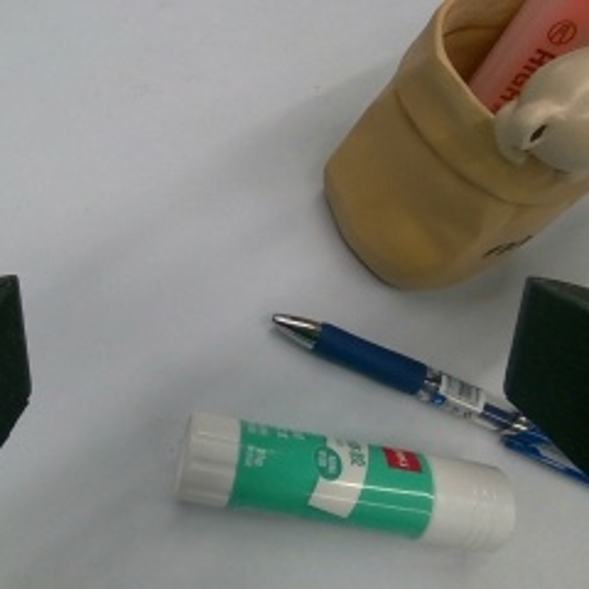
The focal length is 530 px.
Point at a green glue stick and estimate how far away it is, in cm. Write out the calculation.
Pixel: (433, 499)
Endpoints: (183, 455), (515, 511)
Apparent span = √((515 - 183)² + (511 - 455)²) = 337 px
Real span ≈ 9.6 cm
Distance = focal length · real span / apparent span = 530 · 9.6 / 337 = 15.1 cm
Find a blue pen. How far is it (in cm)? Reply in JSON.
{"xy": [396, 371], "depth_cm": 17.8}
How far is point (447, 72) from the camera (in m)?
0.137
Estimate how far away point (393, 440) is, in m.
0.178
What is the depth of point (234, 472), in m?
0.143
